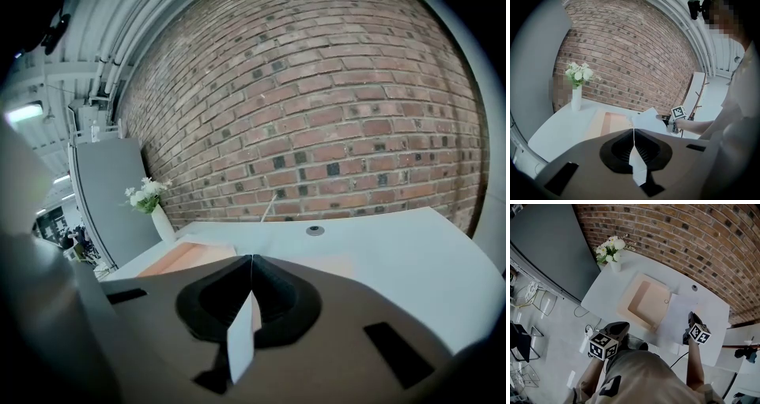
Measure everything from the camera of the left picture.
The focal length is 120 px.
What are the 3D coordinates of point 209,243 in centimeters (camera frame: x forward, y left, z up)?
(33.5, 13.4, -13.9)

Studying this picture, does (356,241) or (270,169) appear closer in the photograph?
(356,241)

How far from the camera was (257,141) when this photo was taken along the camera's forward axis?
0.427 metres

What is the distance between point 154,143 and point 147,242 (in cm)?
76.0

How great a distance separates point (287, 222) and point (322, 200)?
155 mm

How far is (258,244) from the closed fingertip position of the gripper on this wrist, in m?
0.286

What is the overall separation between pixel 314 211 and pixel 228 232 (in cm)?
36.9

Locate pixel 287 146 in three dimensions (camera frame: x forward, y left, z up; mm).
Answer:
(390, -122, 183)

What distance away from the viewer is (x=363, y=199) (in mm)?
337

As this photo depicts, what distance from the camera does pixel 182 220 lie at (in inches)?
33.06

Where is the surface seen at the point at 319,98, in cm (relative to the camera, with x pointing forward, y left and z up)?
(29.0, -21.6, 32.7)

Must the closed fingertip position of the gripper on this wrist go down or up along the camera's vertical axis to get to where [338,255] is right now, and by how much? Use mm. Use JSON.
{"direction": "down", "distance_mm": 88}

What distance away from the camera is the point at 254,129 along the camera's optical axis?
413 millimetres

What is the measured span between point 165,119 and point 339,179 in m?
0.998

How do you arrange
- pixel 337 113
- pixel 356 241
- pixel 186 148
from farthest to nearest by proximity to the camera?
pixel 186 148, pixel 337 113, pixel 356 241

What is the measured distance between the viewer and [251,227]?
19.75 inches

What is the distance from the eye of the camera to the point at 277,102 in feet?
1.140

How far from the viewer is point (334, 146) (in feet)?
1.077

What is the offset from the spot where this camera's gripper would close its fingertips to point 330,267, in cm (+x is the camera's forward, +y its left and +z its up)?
(11.3, -18.2, -10.3)

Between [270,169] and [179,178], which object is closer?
[270,169]

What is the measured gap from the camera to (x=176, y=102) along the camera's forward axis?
0.508 m

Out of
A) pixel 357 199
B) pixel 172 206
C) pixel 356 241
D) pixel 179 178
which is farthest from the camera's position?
pixel 172 206

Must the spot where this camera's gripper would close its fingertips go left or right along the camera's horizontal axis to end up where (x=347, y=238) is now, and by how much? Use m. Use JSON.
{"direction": "right", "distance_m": 0.278}

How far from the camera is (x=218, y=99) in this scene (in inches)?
16.54

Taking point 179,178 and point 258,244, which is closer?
point 258,244

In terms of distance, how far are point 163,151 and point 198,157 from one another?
380 mm

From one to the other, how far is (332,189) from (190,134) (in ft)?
2.305
